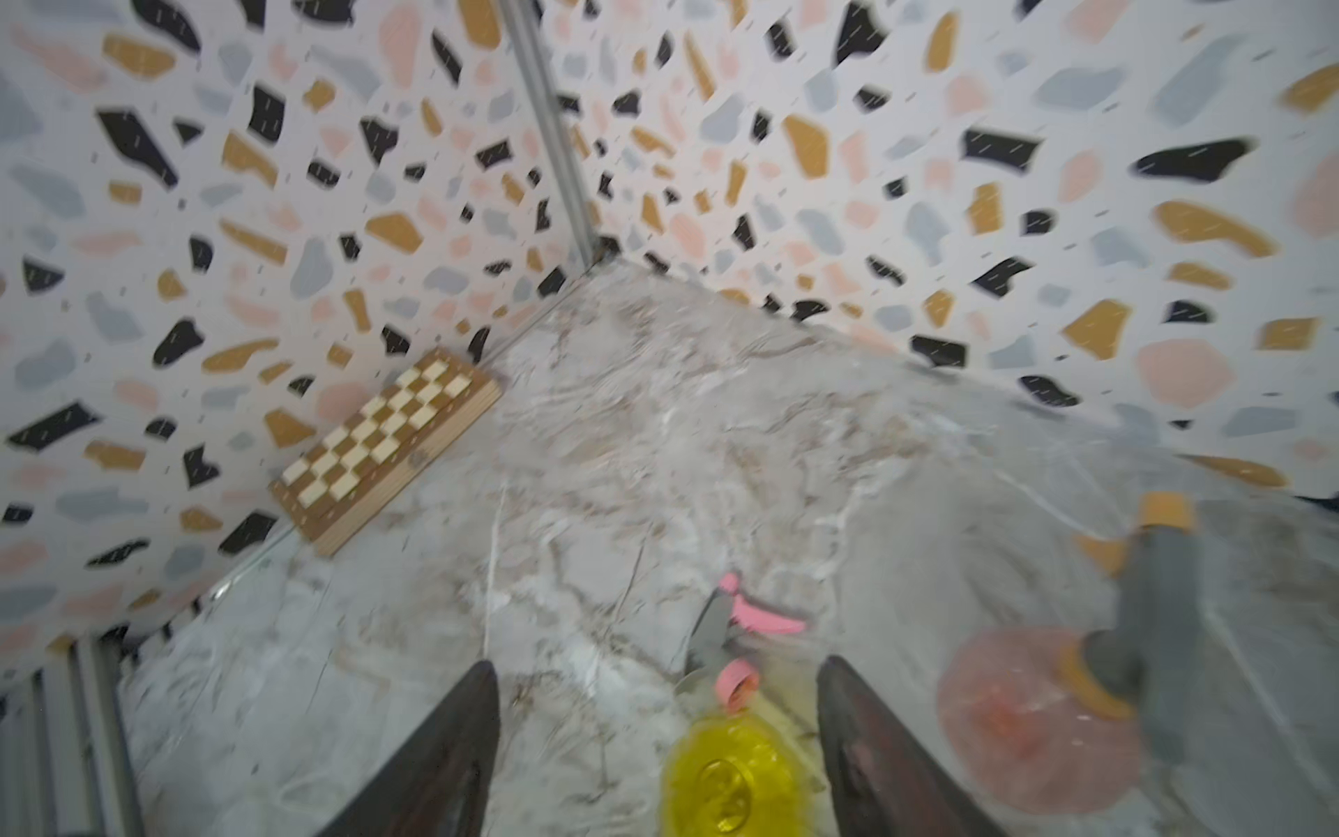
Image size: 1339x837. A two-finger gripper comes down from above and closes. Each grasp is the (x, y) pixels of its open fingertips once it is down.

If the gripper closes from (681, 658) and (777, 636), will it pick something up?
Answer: No

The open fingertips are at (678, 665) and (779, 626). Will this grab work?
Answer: No

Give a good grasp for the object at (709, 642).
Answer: [[702, 699], [762, 598]]

